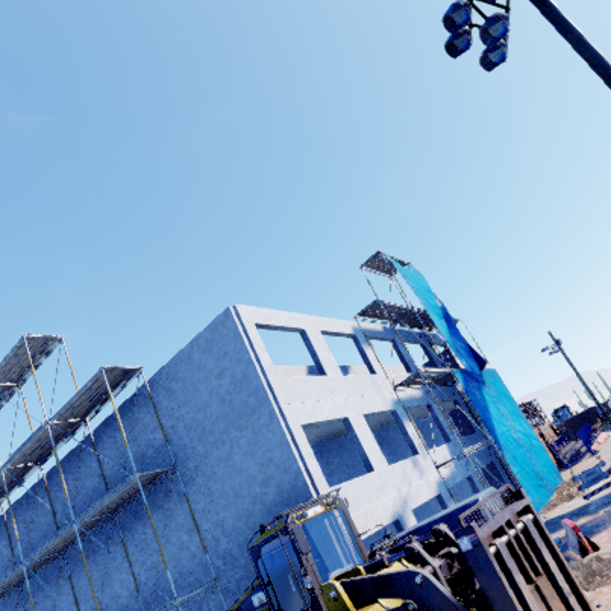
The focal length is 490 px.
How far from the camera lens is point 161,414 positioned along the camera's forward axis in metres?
18.8

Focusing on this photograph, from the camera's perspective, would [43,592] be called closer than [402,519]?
No

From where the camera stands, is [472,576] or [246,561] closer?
[472,576]

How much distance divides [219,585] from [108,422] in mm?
8583

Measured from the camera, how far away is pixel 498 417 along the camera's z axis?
2516 centimetres

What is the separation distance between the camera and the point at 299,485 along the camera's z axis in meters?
14.6

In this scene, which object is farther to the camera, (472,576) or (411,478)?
(411,478)

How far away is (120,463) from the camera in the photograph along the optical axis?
65.6ft

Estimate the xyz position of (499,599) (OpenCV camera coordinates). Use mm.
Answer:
(2757, 4194, 6354)

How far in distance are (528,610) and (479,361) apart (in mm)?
22165

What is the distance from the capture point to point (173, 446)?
717 inches

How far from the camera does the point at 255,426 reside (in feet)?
52.3

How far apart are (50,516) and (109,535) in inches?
175

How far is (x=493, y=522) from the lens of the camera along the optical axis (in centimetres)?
704

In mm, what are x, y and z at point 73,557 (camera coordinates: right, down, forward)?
(-9770, 10863, 21301)

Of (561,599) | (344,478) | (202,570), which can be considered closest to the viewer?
(561,599)

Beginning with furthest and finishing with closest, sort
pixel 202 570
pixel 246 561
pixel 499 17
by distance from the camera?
1. pixel 202 570
2. pixel 246 561
3. pixel 499 17

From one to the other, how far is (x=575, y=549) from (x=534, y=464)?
1334 cm

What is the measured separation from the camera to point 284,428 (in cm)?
1527

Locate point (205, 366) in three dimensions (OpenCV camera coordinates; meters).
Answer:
(-3.45, 2.25, 17.64)

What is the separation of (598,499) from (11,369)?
2540 centimetres

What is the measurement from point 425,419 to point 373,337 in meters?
11.3

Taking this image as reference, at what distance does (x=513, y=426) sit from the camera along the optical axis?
26223 millimetres
